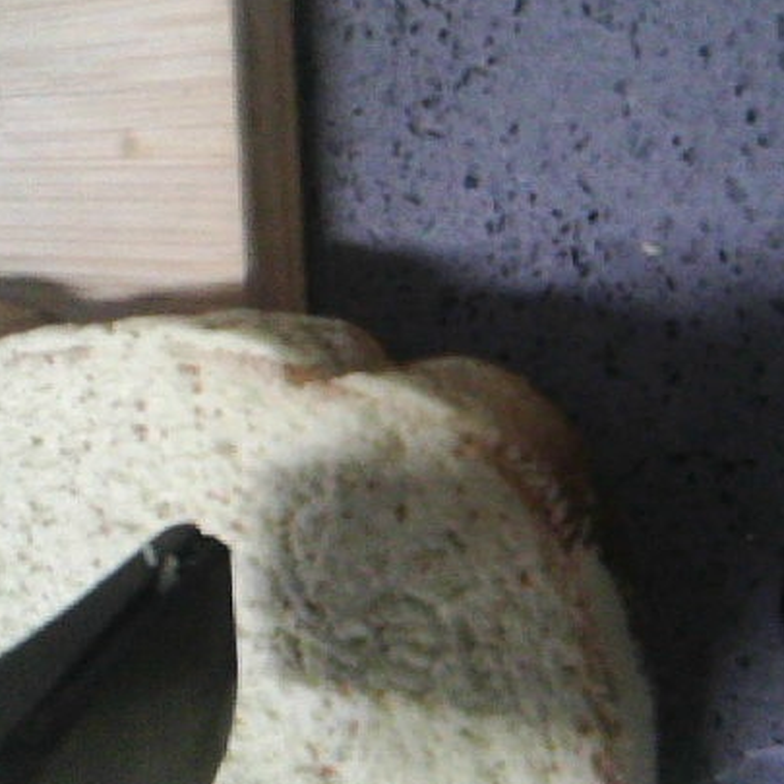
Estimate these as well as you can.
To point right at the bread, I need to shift 0.9 centimetres left and 1.6 centimetres down.
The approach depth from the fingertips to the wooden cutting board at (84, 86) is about 6.6 centimetres.
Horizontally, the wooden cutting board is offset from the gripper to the left.
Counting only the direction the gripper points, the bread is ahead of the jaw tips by 0.6 centimetres.
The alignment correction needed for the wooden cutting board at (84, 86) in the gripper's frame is 7.0 centimetres left and 5.2 centimetres up.
